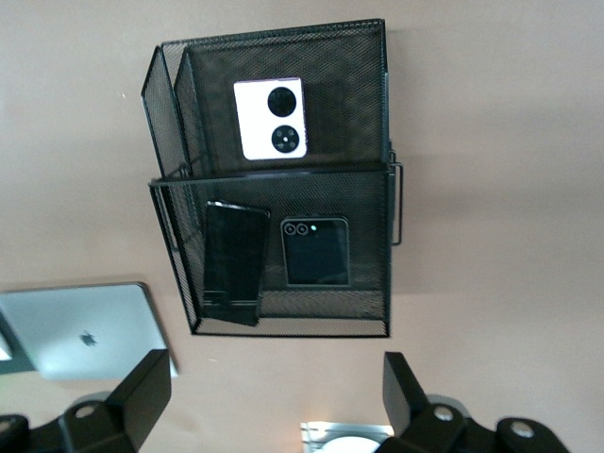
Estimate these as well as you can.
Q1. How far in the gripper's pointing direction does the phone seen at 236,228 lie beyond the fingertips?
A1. 0.25 m

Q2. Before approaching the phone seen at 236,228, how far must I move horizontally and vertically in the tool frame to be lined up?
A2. left by 0.06 m, up by 0.03 m

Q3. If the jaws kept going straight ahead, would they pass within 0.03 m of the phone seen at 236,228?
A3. no

